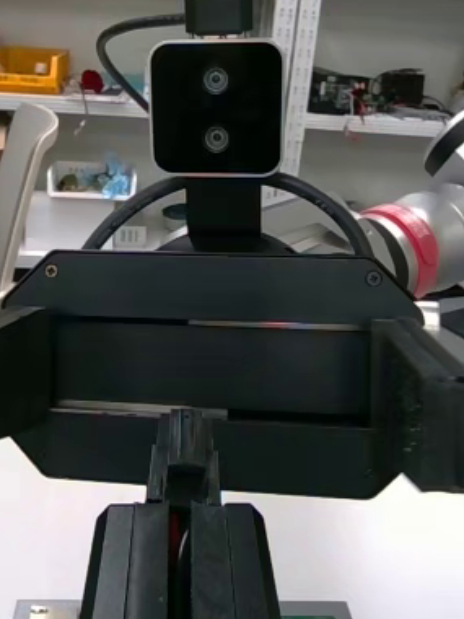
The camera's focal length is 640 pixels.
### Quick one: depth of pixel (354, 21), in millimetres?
2771 millimetres

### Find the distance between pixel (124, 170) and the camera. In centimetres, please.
262 centimetres

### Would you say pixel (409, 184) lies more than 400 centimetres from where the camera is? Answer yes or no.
no

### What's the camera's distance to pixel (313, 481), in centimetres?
18 centimetres

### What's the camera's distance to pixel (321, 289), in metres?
0.18 metres

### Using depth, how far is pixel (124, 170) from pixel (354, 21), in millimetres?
1235 millimetres

